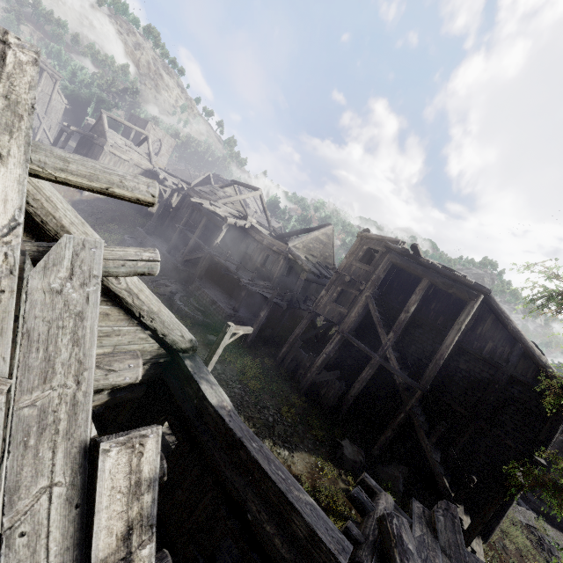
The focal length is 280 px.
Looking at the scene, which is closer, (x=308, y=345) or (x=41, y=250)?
(x=41, y=250)

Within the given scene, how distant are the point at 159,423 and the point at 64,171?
556cm

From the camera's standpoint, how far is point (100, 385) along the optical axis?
1909mm

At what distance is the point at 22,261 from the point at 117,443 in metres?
1.25

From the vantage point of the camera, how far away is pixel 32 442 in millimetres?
1572

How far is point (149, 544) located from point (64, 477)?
75 centimetres

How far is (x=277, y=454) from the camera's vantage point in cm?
1180

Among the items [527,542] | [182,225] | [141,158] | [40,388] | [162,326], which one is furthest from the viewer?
[141,158]

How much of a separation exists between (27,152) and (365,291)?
15320 mm

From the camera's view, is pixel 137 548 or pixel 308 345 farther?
pixel 308 345

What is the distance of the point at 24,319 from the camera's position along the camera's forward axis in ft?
5.28

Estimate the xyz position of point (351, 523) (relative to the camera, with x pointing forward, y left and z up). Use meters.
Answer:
(4.15, -1.03, -3.57)

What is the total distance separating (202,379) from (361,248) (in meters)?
13.5

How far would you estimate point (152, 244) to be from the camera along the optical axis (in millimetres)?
24812

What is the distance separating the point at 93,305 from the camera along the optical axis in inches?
73.5

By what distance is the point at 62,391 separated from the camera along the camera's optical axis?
169cm

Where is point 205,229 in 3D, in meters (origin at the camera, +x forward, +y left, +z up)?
(25.50, 6.89, 4.74)

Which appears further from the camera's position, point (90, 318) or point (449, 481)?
point (449, 481)

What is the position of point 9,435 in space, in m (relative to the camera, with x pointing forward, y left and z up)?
(1.51, 1.46, -0.83)

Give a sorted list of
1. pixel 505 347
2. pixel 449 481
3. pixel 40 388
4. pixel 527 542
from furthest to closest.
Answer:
1. pixel 527 542
2. pixel 505 347
3. pixel 449 481
4. pixel 40 388

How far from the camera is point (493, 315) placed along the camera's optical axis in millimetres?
14477

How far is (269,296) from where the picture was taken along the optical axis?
18.3 meters

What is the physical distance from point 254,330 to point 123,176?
1591 cm
